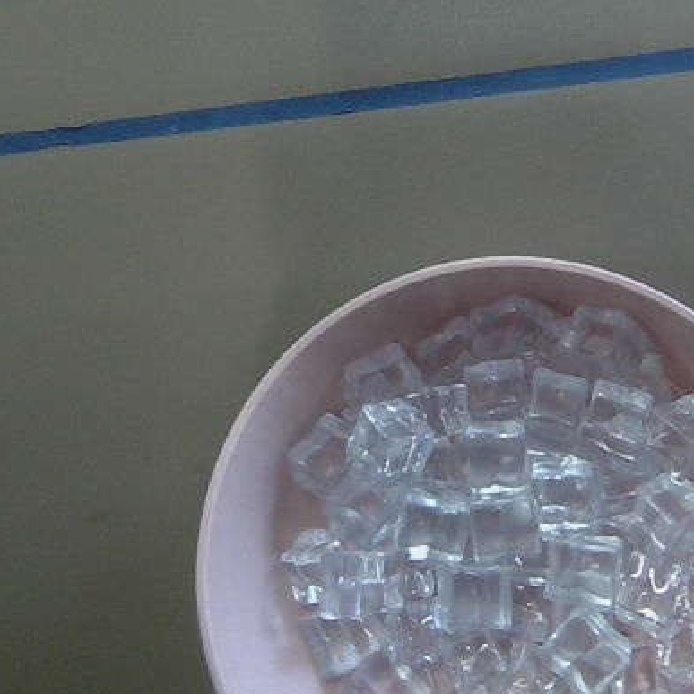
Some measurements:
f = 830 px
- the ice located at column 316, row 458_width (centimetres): 2.8
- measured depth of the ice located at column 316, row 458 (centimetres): 31.4
